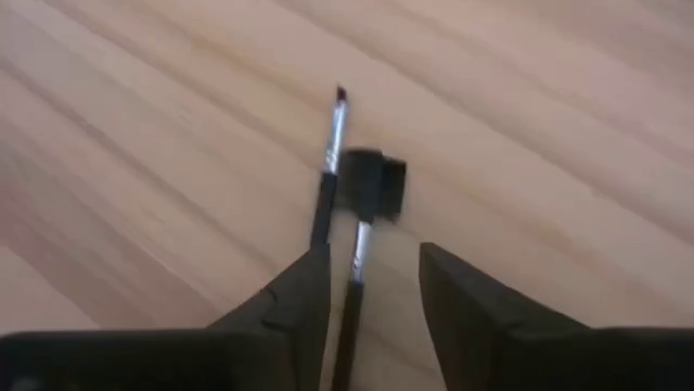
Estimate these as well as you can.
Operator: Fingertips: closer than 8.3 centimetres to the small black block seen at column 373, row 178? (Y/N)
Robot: Y
